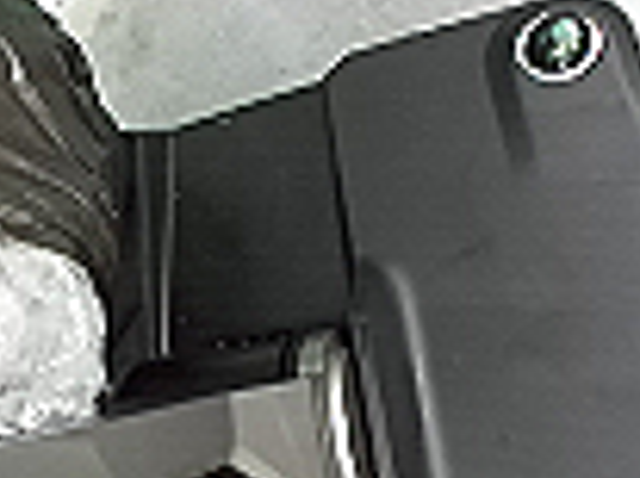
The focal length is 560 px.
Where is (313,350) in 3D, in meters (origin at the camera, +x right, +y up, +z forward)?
(-0.006, -0.090, 0.453)

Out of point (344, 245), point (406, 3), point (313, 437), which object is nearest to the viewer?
point (313, 437)

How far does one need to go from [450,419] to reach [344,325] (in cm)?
11.2

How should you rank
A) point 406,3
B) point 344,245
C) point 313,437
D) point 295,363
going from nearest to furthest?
point 313,437, point 295,363, point 344,245, point 406,3

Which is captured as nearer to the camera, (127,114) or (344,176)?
(344,176)

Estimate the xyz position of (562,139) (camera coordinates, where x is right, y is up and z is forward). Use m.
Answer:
(0.186, 0.077, 0.452)

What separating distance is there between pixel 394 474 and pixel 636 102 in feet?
1.097

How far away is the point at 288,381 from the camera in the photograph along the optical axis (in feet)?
1.133

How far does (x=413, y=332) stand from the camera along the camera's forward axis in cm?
46.0

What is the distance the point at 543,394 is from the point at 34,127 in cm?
39.9

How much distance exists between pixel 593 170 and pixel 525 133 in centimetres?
5.7

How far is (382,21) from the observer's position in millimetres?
778

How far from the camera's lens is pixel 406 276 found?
47.0cm

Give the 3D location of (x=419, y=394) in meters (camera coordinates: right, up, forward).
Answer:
(0.077, -0.123, 0.450)

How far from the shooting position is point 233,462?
25.6 cm

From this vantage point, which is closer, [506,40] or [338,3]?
[506,40]

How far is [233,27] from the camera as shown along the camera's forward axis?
0.838 m

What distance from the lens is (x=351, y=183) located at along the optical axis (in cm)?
49.4

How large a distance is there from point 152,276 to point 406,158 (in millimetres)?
291

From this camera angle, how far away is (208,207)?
23.09 inches

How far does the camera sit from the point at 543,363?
436 mm

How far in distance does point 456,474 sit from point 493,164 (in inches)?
9.61
